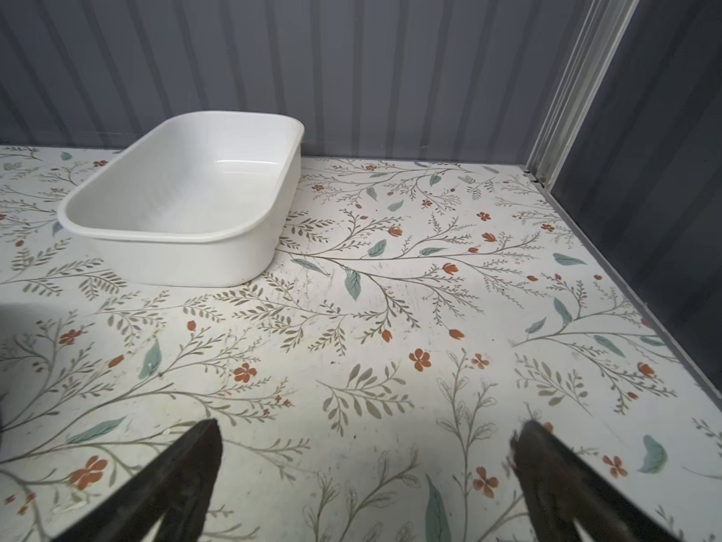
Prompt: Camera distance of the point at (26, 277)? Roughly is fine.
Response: 11 in.

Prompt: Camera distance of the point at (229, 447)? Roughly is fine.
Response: 7 in.

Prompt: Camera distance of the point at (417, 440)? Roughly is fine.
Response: 8 in.

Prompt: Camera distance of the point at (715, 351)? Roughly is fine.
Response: 11 in.

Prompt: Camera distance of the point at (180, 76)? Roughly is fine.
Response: 17 in.

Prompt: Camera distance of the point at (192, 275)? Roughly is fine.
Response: 10 in.

